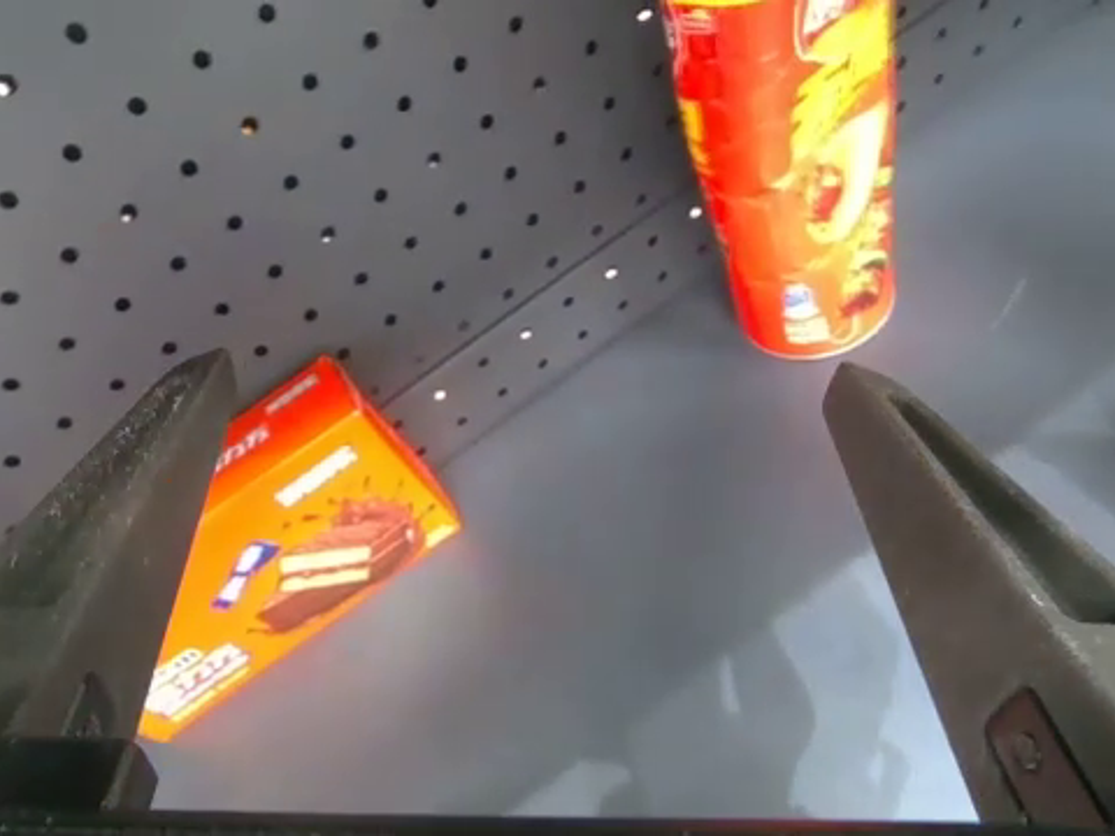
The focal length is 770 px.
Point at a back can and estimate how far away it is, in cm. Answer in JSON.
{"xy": [783, 163], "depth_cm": 25.9}
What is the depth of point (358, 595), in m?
0.352
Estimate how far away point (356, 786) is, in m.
0.303
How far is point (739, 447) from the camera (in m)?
0.327
